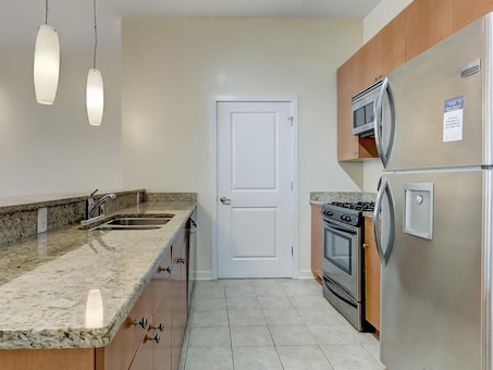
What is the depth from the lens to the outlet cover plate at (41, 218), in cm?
171.4
